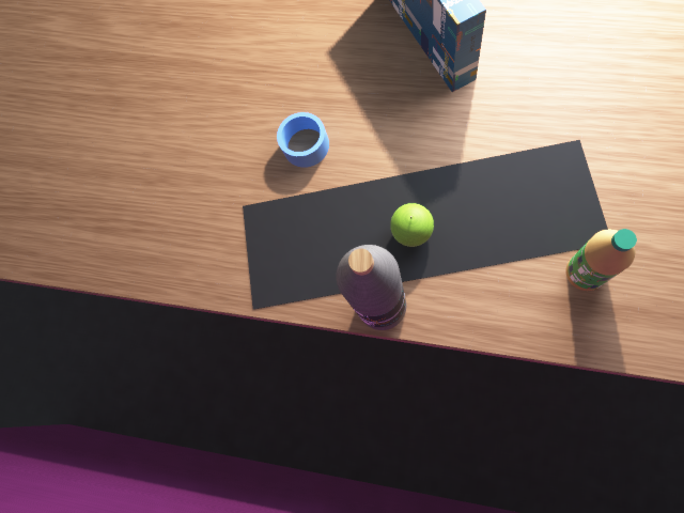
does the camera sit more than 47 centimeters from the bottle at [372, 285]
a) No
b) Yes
b) Yes
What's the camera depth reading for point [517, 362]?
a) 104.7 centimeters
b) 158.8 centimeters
b) 158.8 centimeters
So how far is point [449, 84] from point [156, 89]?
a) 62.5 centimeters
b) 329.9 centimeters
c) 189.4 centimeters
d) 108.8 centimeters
a) 62.5 centimeters
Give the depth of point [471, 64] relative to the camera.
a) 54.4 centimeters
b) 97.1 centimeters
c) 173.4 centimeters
b) 97.1 centimeters
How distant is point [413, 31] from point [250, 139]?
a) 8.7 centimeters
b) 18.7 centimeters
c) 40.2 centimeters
c) 40.2 centimeters
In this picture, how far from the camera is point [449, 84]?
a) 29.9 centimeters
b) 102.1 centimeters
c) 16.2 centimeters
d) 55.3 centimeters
b) 102.1 centimeters
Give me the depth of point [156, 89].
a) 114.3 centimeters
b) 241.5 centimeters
a) 114.3 centimeters
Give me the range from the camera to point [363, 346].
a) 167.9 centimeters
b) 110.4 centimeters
a) 167.9 centimeters
